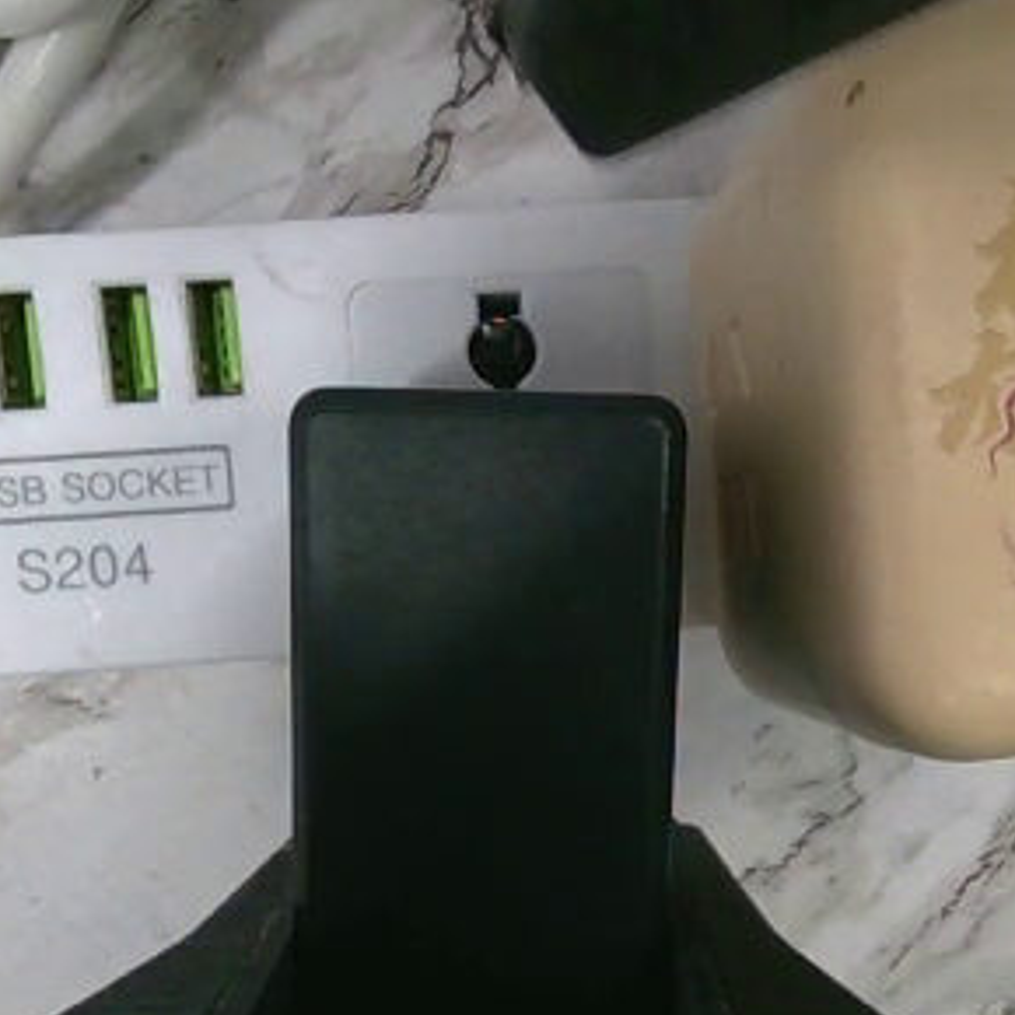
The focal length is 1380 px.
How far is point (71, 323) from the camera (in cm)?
15.1
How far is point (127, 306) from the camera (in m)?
0.153
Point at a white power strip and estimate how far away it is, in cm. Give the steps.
Location: (40, 414)
Endpoints: (244, 229), (269, 655)
Apparent span = sqrt((269 - 244)^2 + (655 - 229)^2) = 427 px
True span ≈ 4.7 cm
Distance = focal length * true span / apparent span = 1380 * 4.7 / 427 = 15.2 cm
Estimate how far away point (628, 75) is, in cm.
7.5
